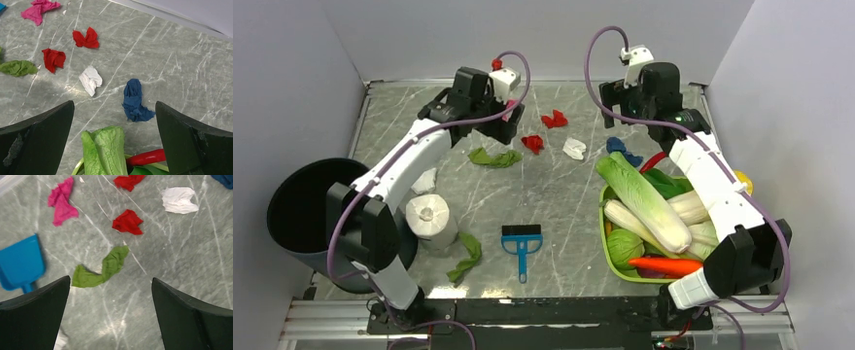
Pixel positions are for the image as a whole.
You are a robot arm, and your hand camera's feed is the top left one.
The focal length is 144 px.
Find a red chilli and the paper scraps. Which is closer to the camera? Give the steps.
Red chilli: at (147, 157), depth ≈ 27.2 cm
Paper scraps: at (54, 58), depth ≈ 39.7 cm
Compare the depths: 27.2 < 39.7
Answer: red chilli
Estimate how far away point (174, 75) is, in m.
0.433
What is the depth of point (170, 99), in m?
0.419
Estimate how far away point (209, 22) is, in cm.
46.4
